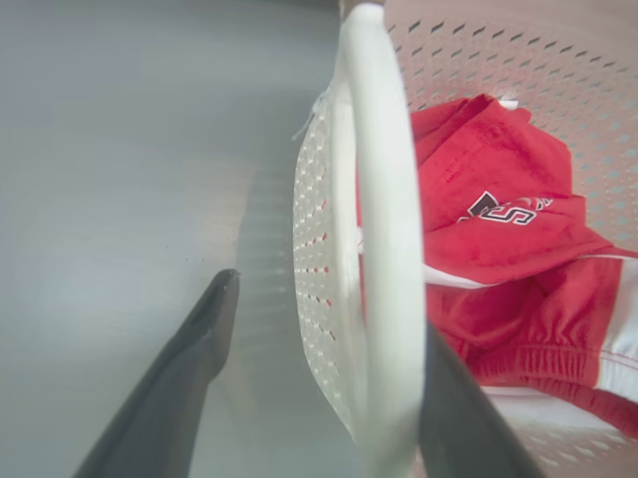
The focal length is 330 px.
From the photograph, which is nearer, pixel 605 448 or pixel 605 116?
pixel 605 448

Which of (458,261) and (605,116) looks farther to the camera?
(605,116)

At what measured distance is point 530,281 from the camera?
17.6cm

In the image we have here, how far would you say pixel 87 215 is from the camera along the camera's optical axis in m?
0.193

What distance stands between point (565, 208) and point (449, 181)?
0.071 metres

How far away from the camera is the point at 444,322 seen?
183 millimetres

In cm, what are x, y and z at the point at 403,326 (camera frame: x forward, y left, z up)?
(6.2, -1.6, -1.7)

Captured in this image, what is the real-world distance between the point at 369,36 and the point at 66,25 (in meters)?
0.233

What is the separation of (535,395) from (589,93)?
0.196 m

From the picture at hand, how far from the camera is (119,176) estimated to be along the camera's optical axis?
0.658 ft

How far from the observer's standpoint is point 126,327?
0.193 m

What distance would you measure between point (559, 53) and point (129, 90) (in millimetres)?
258

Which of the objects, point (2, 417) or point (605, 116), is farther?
point (605, 116)

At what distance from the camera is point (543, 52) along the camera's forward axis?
185mm

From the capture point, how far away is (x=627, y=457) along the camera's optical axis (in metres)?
0.153

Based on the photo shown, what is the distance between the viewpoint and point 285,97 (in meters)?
0.237

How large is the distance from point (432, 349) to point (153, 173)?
7.83 inches

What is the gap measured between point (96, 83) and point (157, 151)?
0.056 meters

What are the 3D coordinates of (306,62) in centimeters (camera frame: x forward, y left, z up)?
(24.5, 0.9, 12.9)

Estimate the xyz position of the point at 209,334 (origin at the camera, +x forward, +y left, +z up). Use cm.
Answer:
(7.7, 2.6, -2.3)

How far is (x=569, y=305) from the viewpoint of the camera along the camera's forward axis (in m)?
0.155
